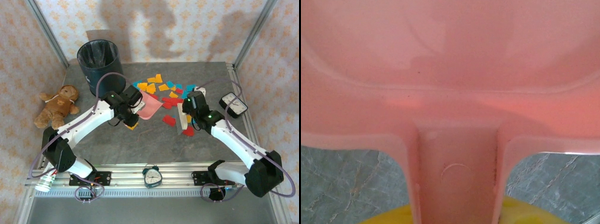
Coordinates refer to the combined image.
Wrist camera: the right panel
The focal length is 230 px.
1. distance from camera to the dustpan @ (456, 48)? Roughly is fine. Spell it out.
three inches
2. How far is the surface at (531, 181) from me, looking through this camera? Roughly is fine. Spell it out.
ten inches
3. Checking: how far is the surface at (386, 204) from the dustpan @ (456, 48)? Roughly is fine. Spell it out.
nine inches
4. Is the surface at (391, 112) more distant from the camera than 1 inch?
yes
